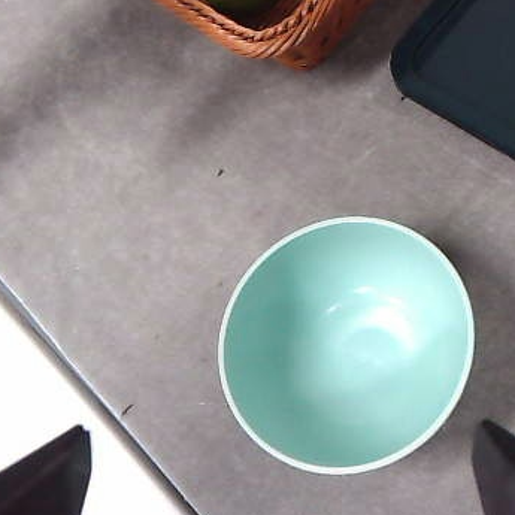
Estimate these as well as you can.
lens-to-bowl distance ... 357 mm.
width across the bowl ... 117 mm.
